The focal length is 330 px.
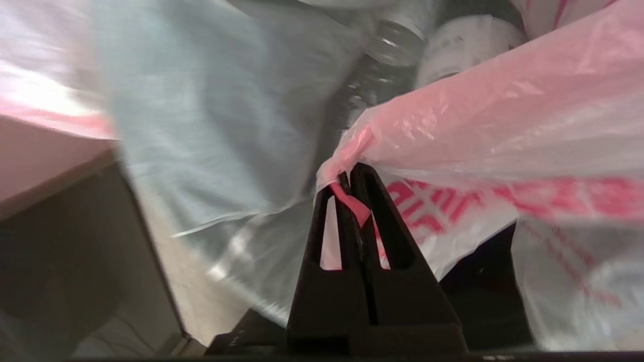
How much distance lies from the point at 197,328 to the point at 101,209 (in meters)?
0.48

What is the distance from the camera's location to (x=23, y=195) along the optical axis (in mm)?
456

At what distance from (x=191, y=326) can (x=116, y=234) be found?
399 millimetres

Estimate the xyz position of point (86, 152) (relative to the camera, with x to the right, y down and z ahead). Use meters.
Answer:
(-0.375, -0.049, 0.513)

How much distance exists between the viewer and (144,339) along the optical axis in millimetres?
960

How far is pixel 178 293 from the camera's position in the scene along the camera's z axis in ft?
2.93

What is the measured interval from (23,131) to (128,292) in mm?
582

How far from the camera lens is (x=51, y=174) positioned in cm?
47.9

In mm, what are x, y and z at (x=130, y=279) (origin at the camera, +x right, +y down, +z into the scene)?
(-503, 252, 843)

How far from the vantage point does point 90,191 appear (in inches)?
25.32

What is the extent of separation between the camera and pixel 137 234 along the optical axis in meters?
0.77

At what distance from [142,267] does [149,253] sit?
0.176 ft

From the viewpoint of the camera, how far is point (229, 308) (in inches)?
32.18

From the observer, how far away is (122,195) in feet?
2.31

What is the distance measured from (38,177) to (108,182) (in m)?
0.20

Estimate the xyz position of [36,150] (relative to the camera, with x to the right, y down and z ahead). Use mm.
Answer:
(-399, -45, 449)

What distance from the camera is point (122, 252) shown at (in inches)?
30.91

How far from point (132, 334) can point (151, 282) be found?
0.682 feet
